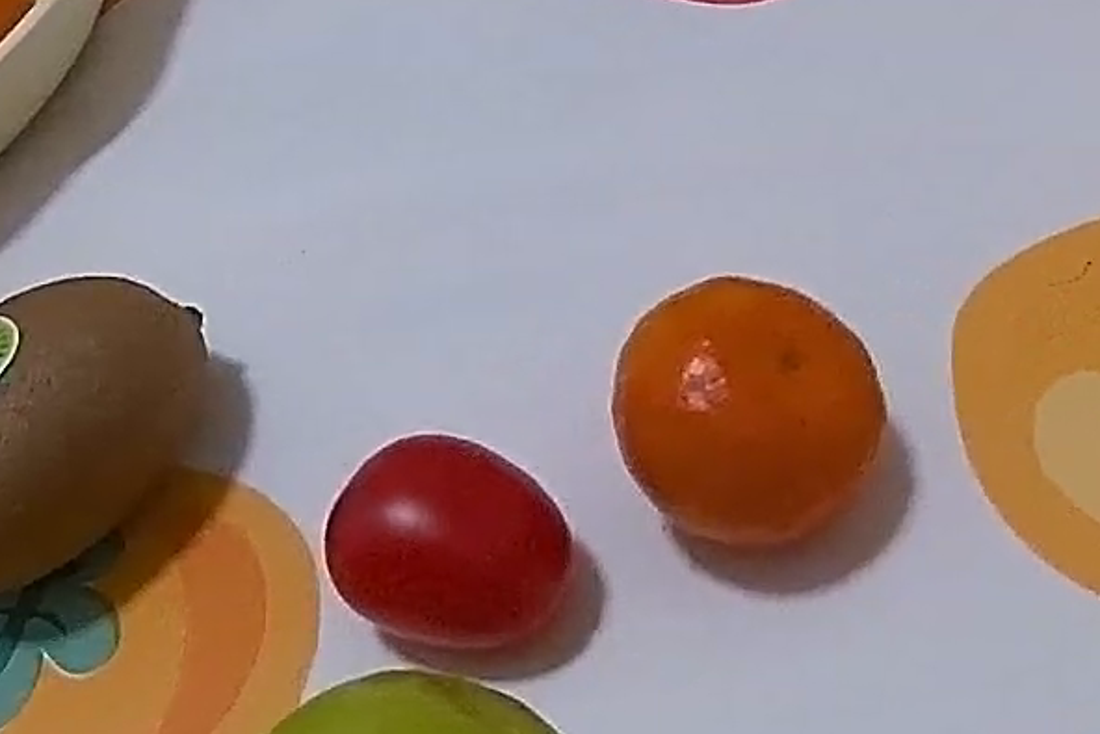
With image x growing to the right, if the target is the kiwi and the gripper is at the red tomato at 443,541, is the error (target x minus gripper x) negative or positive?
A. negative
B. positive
A. negative
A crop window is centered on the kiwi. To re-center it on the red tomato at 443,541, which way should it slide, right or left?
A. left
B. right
B. right
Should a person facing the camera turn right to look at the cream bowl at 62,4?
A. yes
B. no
A. yes
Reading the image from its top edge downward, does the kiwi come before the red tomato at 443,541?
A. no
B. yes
B. yes
